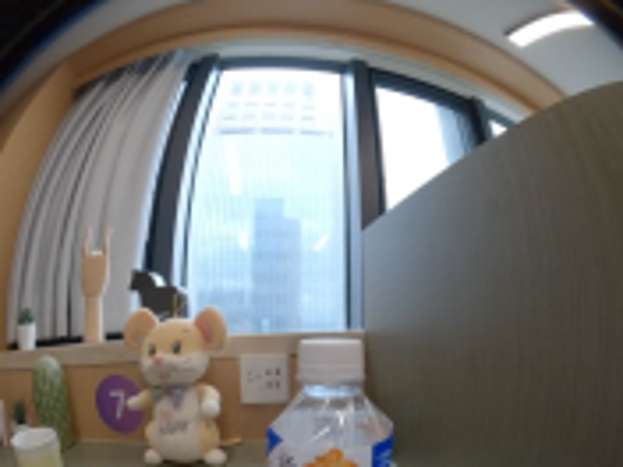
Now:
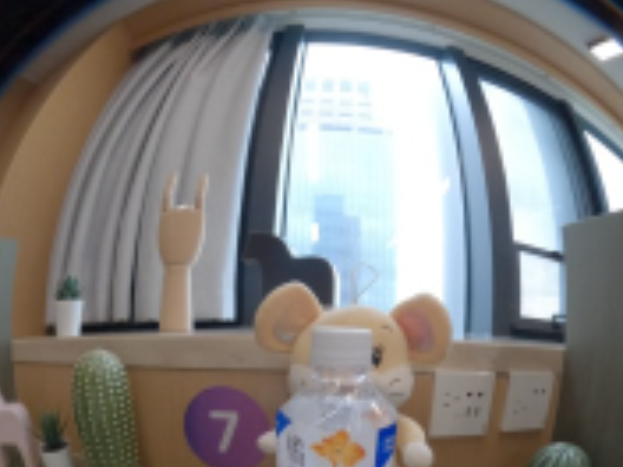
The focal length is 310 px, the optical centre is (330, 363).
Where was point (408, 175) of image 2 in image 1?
[295, 190]
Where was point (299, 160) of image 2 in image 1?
[199, 187]
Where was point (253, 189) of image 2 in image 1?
[158, 219]
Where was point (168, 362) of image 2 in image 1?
[85, 361]
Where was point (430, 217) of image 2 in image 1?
[313, 226]
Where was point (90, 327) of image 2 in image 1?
[41, 342]
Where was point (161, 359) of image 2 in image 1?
[81, 360]
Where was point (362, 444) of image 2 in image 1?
moved
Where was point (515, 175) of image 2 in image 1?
[402, 176]
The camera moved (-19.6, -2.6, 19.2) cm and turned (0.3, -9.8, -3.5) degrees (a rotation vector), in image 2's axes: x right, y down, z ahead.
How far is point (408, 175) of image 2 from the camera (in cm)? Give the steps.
In image 1: (295, 190)
Lens distortion: too large to triangulate
Depth by eye ≈ 96.4 cm
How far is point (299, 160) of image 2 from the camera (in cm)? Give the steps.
In image 1: (199, 187)
Lens distortion: too large to triangulate
Depth by eye ≈ 92.0 cm
